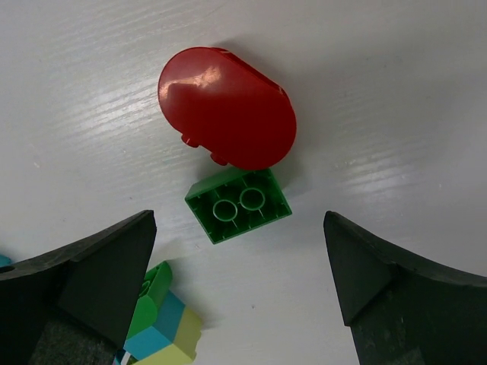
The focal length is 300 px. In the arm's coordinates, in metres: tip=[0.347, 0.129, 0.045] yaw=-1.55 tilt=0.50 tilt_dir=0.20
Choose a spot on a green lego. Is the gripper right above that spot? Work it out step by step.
Green lego: at (233, 201)
Where the gripper would land: (240, 211)
Offset right in the image ~ -0.003 m
Offset up in the image ~ 0.005 m
Image right, in the arm's axes = (cos(yaw), sin(yaw)) = (cos(-1.55), sin(-1.55)) = (0.021, -1.000)
Image up, in the arm's axes = (-sin(yaw), cos(yaw)) = (1.000, 0.021)
Move = offset right * image right + offset up * image up = -0.003 * (0.021, -1.000) + 0.005 * (1.000, 0.021) = (0.005, 0.003) m
New position = tip + move = (0.347, 0.129) + (0.005, 0.003) = (0.352, 0.132) m
Length of the move = sqrt(0.005**2 + 0.003**2) = 0.006 m
Lined up (within 0.02 m)? 0.006 < 0.02, so yes
